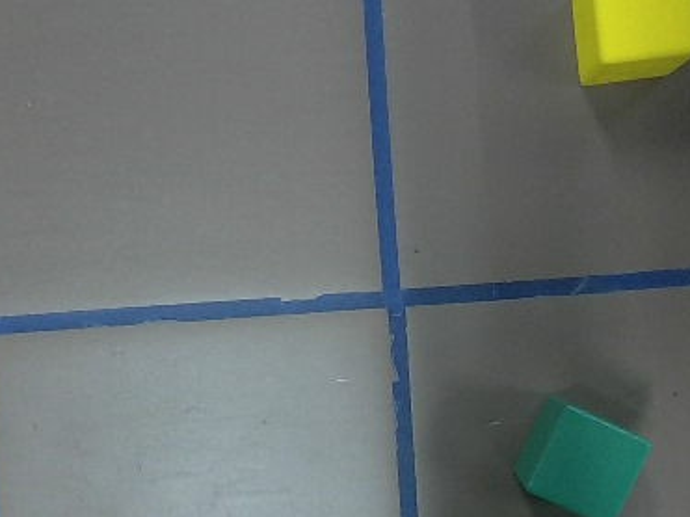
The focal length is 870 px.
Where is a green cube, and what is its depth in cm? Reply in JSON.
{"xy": [584, 462], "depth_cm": 43.9}
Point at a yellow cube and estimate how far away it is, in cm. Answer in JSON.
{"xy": [635, 13], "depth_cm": 41.3}
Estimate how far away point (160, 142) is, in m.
0.461
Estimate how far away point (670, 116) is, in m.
0.457
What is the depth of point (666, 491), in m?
0.491
